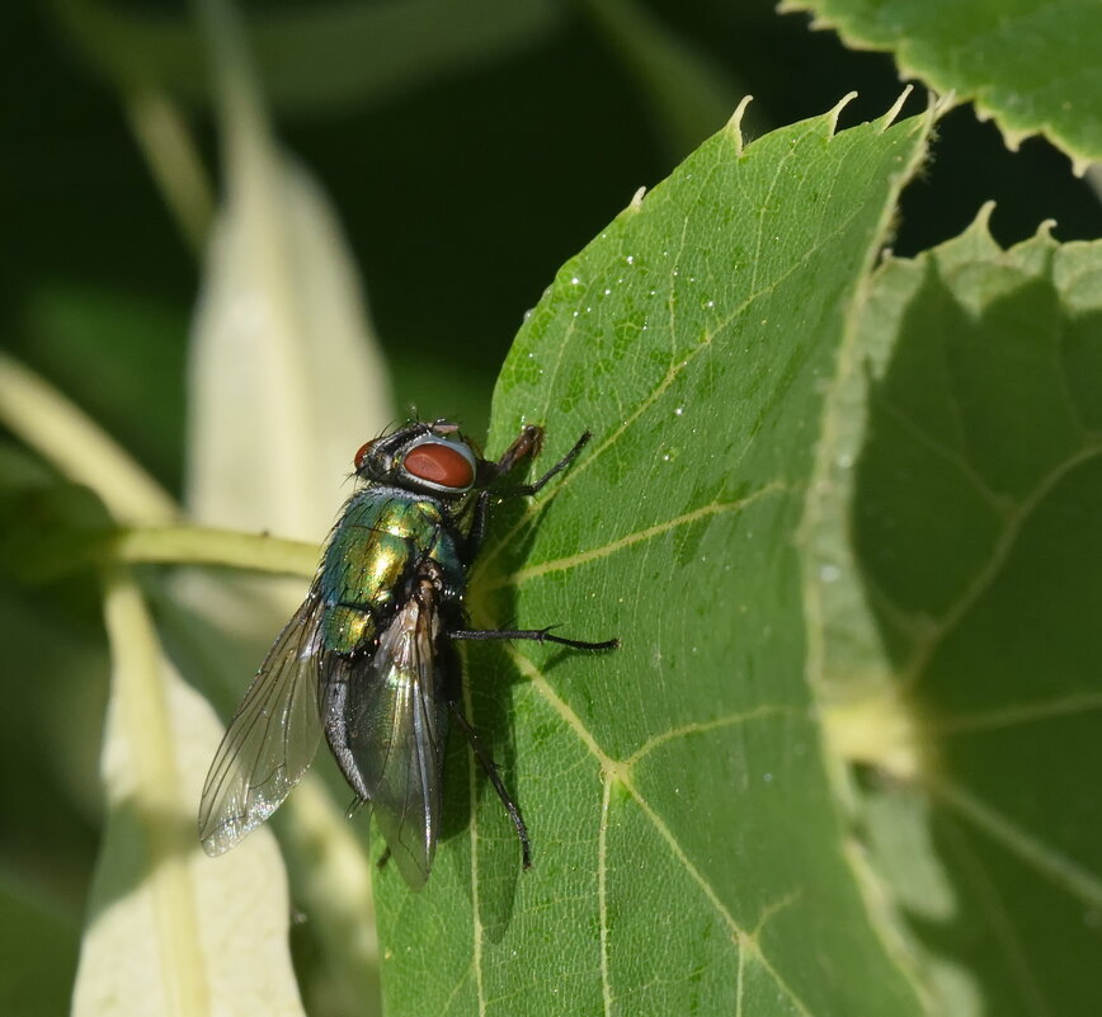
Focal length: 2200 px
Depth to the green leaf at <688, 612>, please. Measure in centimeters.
Approximately 3.8 centimeters.
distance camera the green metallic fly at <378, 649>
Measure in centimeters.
Roughly 4.9 centimeters.
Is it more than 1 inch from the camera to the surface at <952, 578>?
Yes.
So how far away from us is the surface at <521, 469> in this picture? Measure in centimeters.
Close to 4.4 centimeters.
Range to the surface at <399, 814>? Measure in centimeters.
About 4.5 centimeters from the camera.
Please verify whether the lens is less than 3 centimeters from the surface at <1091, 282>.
No.
